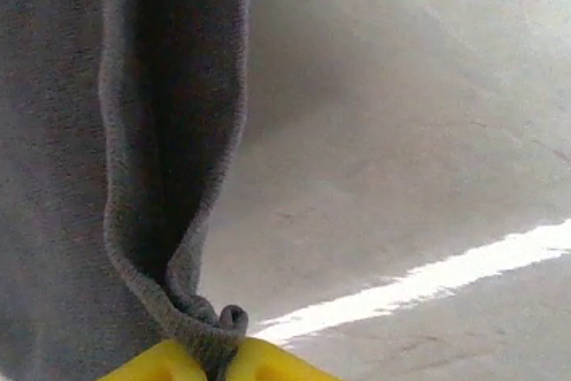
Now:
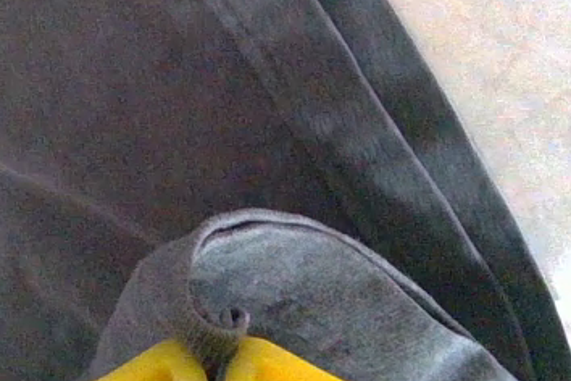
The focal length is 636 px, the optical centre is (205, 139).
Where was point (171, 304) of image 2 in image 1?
moved
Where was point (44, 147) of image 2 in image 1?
out of view
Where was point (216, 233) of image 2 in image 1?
moved
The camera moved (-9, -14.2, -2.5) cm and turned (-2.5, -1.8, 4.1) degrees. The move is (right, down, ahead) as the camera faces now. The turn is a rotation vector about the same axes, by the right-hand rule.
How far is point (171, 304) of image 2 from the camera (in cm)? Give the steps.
Match in image 1: it moved, so can't triangulate
Depth ≈ 9.8 cm
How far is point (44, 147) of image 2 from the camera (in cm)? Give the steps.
Match in image 1: out of view, so can't triangulate
Depth ≈ 18.4 cm
